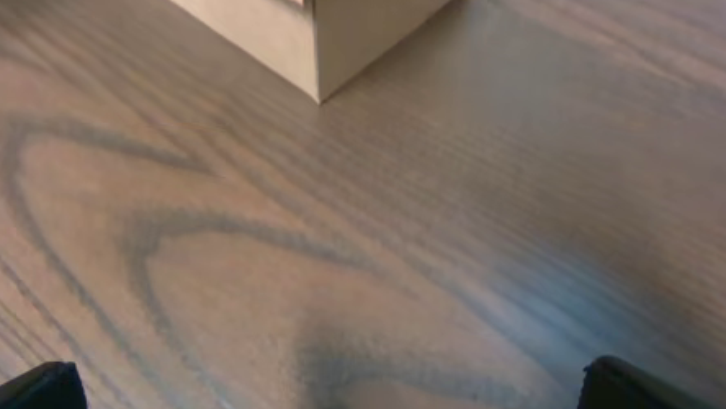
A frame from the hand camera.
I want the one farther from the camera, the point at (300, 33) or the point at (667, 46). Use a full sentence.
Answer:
As for the point at (300, 33) and the point at (667, 46), the farther away is the point at (667, 46).
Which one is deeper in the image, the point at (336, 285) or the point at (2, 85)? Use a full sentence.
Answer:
Of the pair the point at (2, 85) and the point at (336, 285), the one farther out is the point at (2, 85).
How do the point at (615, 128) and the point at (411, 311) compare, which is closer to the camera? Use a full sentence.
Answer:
Between the point at (615, 128) and the point at (411, 311), the one closer to the camera is the point at (411, 311).
